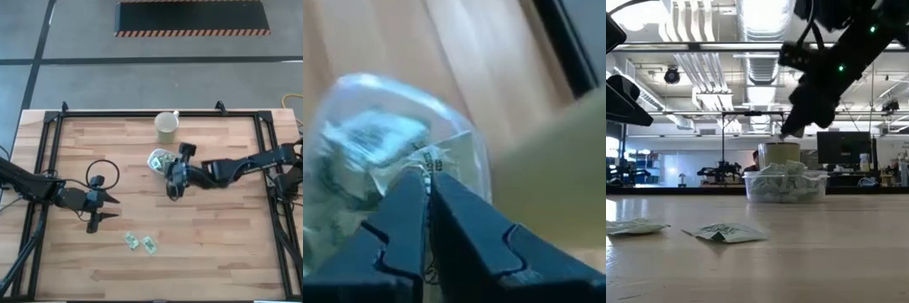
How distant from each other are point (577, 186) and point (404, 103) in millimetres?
101

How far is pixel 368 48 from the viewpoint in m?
0.263

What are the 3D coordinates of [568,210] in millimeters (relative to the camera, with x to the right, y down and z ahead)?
(61, 32, 243)

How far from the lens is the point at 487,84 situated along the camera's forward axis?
32.2 centimetres

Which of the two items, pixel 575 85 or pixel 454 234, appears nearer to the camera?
pixel 454 234

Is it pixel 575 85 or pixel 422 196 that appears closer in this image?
pixel 422 196

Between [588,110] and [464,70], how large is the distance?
0.108 meters

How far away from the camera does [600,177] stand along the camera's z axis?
22.1 centimetres

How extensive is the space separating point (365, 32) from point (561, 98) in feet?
0.613

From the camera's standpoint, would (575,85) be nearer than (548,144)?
No

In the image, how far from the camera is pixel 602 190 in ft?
0.727

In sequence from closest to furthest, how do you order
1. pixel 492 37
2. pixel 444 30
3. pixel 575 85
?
pixel 444 30 < pixel 492 37 < pixel 575 85

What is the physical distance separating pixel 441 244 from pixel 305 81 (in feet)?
0.549

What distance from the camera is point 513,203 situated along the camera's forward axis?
10.75 inches

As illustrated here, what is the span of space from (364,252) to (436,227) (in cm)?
3.1

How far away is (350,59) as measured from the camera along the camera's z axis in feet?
0.823

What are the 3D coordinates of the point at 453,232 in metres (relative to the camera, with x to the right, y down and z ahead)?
(-0.001, 0.016, 0.084)

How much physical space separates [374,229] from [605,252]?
29.6 cm

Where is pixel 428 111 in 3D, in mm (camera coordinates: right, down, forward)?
(-14, -21, 218)

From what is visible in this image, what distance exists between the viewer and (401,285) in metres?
0.038

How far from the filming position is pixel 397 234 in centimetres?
7.1

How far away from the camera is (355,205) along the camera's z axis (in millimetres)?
168

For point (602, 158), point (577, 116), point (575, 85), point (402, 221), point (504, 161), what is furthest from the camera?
point (575, 85)
